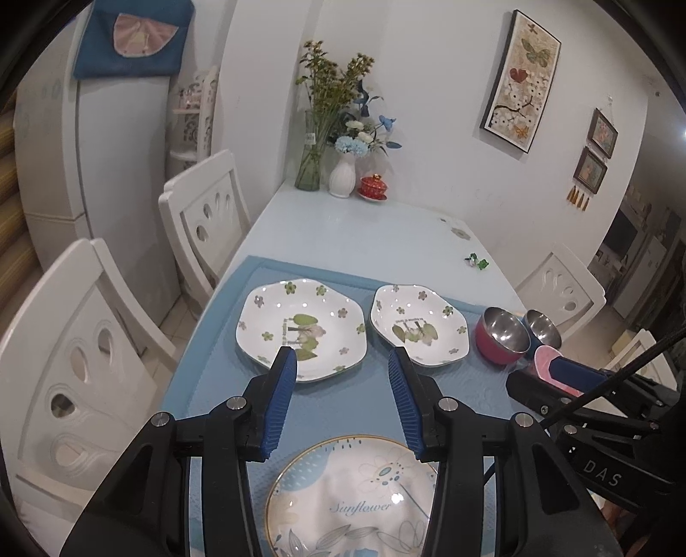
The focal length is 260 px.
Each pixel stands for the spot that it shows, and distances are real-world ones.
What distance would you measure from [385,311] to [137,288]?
104.7 centimetres

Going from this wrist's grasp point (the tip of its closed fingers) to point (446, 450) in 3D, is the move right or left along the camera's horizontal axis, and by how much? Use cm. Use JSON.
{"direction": "right", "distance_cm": 3.0}

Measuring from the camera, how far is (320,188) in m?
0.930

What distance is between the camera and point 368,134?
0.773 meters

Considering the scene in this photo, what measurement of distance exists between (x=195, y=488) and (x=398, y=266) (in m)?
0.589

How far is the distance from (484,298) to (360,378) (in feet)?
1.436

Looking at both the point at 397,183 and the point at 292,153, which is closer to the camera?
the point at 292,153

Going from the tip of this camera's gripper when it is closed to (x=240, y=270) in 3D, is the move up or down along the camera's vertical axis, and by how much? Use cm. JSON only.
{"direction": "up", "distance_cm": 6.4}

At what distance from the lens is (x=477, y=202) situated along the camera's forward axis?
3.300 feet

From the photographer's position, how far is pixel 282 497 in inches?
7.61

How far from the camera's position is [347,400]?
325 millimetres

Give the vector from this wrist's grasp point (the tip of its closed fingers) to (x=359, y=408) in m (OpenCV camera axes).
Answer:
(0.025, 0.126, 0.187)

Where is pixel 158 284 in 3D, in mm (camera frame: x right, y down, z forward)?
(-881, -8, 1060)

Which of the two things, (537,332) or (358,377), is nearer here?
(358,377)

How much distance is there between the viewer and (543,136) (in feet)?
2.475

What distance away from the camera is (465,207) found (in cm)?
102.3

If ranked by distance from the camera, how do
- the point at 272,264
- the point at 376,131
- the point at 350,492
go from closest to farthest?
1. the point at 350,492
2. the point at 272,264
3. the point at 376,131

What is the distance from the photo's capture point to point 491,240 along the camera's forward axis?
1117mm

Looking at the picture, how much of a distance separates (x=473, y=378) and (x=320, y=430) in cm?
27.4

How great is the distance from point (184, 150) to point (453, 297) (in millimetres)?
1026

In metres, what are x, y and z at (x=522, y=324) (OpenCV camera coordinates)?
(0.393, 0.083, 0.466)

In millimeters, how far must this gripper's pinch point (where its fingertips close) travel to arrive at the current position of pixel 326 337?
269

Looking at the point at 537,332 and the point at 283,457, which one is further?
the point at 537,332

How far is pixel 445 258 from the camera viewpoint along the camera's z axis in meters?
0.727

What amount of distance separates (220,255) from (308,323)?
0.331 metres

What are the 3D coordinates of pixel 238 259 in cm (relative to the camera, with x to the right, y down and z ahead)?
(-21.0, -5.4, 51.3)

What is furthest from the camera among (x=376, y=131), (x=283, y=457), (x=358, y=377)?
(x=376, y=131)
